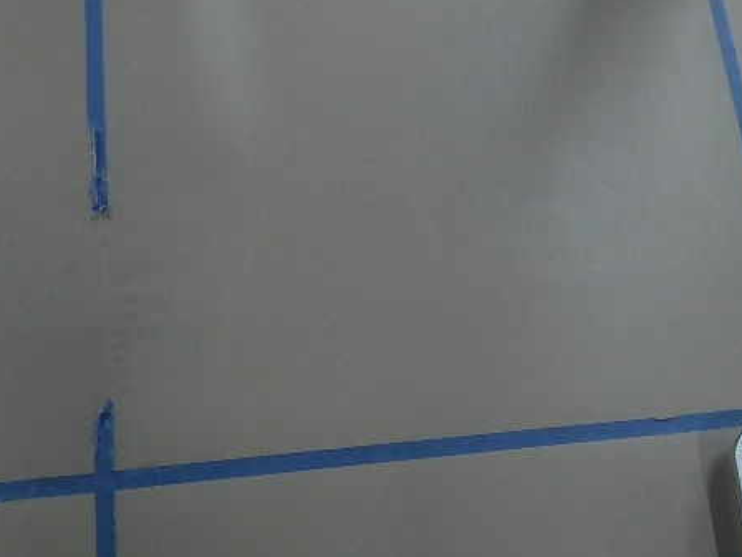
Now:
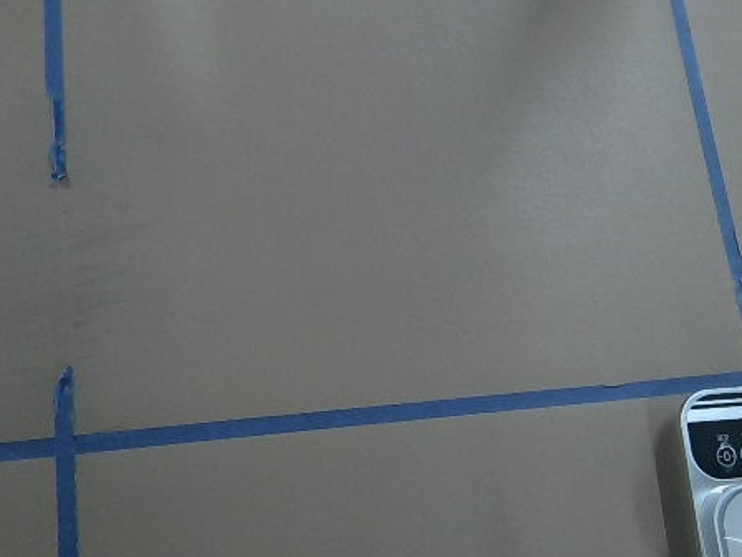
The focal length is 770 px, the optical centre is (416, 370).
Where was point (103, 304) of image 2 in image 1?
[143, 337]
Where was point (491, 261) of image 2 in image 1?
[535, 290]
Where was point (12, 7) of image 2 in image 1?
[54, 40]
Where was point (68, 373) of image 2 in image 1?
[108, 408]
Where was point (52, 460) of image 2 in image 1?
[91, 496]
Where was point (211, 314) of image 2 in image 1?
[251, 346]
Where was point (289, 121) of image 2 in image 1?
[329, 151]
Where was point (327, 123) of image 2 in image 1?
[367, 152]
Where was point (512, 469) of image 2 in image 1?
[560, 506]
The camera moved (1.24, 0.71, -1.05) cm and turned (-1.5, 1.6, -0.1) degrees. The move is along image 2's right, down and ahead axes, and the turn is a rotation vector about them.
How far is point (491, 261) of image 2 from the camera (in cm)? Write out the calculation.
Match in image 1: (535, 290)
Lens distortion: small
With the camera's turn undone = (535, 290) rotated by (1.5, -1.6, 0.1) degrees = (514, 270)
Parallax in x = 514 − 491 = 23 px
Pixels from centre = 514 − 416 = 98 px
Depth = (focal length × move right − pixels from centre × move ahead) / parallax = (770 × 1.24 − 98 × (-1.05)) / 23 = (954.8 − (-102.9)) / 23 = 1057.7 / 23 = 46.0 cm
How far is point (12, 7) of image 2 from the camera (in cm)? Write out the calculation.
Match in image 1: (54, 40)
Lens distortion: small
With the camera's turn undone = (54, 40) rotated by (1.5, -1.6, 0.1) degrees = (24, 10)
Parallax in x = 24 − 12 = 12 px
Pixels from centre = 24 − 416 = -392 px
Depth = (focal length × move right − pixels from centre × move ahead) / parallax = (770 × 1.24 − (-392) × (-1.05)) / 12 = (954.8 − 411.6) / 12 = 543.2 / 12 = 45.3 cm
